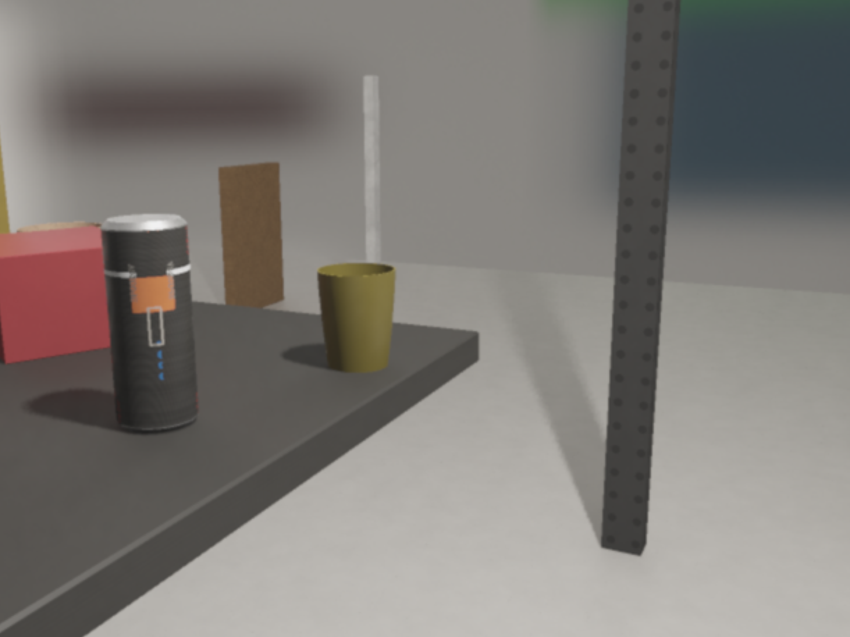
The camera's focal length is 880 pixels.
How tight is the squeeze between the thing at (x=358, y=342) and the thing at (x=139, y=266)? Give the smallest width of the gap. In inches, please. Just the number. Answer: 5
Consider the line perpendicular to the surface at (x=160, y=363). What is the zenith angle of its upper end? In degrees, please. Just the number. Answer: 90
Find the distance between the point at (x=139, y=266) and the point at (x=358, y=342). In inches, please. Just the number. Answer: 8
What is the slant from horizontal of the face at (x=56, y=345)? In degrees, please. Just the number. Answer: 90
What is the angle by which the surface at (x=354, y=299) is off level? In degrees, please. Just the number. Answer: 86
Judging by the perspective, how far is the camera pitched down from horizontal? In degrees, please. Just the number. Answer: 13
